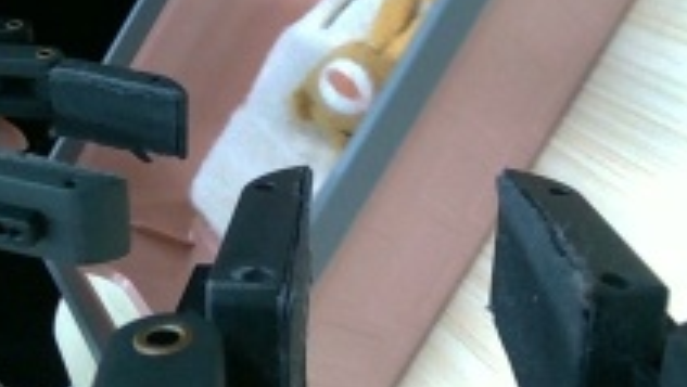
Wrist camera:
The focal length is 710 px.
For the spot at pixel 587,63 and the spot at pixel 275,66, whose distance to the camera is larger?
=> Looks like the spot at pixel 275,66.
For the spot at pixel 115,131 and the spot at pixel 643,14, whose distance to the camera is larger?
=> Looks like the spot at pixel 643,14.
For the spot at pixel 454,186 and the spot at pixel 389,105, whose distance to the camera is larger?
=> Looks like the spot at pixel 454,186.
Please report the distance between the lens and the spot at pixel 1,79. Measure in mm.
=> Depth: 210 mm.
